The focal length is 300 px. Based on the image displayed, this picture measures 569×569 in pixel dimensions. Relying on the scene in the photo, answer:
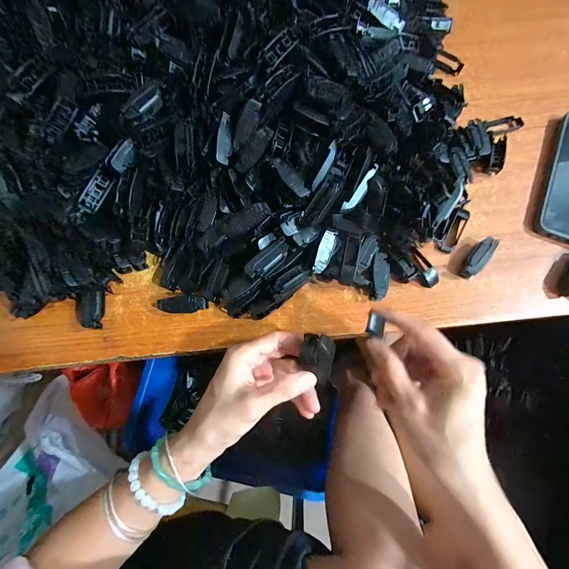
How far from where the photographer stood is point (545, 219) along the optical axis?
32.2 centimetres

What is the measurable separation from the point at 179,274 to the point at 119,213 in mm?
79

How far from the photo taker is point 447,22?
0.387m

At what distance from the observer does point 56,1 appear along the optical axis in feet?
1.043

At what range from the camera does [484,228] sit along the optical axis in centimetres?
32.9

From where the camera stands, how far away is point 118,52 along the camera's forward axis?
0.993 ft

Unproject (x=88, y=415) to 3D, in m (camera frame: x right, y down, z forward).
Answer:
(-0.482, 0.322, 0.728)

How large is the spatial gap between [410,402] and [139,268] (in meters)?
0.281

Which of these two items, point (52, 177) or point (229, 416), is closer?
point (229, 416)

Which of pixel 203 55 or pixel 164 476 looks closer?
pixel 164 476

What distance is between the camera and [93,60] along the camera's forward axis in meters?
0.296

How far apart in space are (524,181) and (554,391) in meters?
0.489

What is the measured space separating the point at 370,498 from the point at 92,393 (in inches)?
27.85

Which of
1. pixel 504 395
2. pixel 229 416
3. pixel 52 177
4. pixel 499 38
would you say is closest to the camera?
pixel 229 416

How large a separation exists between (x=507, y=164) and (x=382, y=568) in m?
0.430

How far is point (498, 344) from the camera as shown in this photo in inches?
25.74

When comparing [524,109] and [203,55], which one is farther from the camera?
[524,109]

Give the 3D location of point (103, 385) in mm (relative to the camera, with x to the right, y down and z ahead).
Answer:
(-450, 252, 736)

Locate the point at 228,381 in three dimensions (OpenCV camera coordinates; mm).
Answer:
(-45, 78, 238)

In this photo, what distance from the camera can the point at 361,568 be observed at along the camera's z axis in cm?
25.0

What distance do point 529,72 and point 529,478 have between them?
70.8cm

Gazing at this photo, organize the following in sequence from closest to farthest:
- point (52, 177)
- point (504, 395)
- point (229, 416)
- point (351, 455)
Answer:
point (229, 416), point (52, 177), point (351, 455), point (504, 395)

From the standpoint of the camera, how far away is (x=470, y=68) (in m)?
0.390
